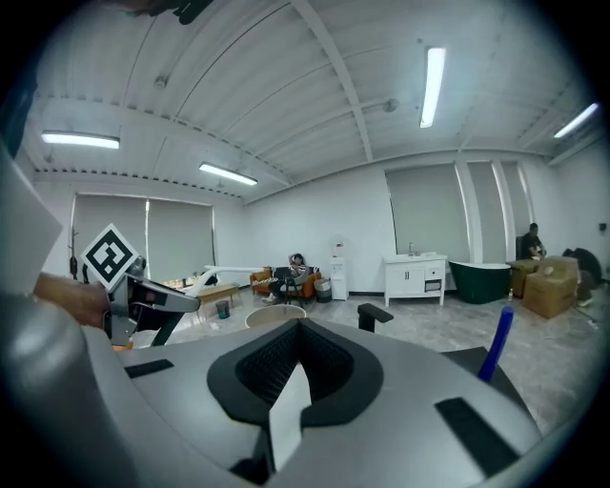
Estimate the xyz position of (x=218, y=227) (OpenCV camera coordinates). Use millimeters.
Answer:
(-2258, -572, 3578)

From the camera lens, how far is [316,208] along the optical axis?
312.6cm

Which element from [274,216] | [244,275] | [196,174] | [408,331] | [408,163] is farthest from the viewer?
[244,275]

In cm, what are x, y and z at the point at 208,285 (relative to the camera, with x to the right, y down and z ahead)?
(-235.1, 93.0, 319.5)

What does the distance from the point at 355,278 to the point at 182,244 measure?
13.028 ft

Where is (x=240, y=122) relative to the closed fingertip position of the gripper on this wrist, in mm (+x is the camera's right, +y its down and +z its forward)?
(-806, -1724, 1360)

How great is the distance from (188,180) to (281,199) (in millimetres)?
2269

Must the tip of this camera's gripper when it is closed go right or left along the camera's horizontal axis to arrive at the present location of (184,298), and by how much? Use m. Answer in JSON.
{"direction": "left", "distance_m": 0.180}

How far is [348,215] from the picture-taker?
2802 mm

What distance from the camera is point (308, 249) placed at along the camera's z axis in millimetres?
3267

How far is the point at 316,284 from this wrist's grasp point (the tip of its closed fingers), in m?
2.637

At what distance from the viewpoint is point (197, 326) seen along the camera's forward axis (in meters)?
1.816

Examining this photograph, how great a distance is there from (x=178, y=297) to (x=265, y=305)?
2.822 metres

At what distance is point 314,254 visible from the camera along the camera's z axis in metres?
3.206

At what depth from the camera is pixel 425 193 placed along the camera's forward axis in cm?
212.1

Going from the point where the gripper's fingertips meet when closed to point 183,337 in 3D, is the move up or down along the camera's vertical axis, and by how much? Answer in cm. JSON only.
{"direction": "down", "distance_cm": 119.4}

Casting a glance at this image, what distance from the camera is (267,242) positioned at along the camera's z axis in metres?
3.849

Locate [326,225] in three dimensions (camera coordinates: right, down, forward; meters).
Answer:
(0.521, -0.491, 3.035)

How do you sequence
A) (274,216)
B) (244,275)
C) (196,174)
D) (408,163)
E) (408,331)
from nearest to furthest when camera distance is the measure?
(408,331), (408,163), (196,174), (274,216), (244,275)

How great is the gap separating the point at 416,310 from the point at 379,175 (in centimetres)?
247.1

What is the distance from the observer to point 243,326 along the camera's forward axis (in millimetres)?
1931

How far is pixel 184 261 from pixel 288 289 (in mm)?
2684

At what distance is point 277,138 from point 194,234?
293.9 centimetres

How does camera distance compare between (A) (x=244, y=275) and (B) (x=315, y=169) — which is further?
(A) (x=244, y=275)

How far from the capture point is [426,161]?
1.994m

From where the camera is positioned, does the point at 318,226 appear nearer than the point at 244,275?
Yes
